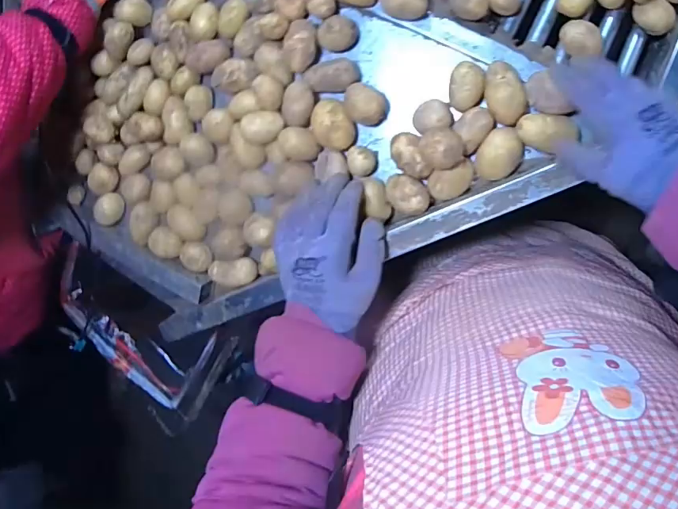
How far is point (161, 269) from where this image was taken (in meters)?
0.54

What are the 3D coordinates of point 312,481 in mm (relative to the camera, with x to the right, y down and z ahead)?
(-25, 178, 356)

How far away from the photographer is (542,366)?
0.25 meters

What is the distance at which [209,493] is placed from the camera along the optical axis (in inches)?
13.38

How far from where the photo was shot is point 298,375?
386 millimetres

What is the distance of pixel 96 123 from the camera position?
51.3cm

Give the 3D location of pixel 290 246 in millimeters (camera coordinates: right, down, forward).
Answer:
(-44, -7, 445)

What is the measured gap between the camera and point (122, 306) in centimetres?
75.3

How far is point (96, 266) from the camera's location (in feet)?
2.41

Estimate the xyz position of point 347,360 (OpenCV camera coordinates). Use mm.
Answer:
(6, 88, 400)

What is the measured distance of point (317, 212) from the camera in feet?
1.42

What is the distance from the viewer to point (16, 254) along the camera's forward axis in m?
0.54
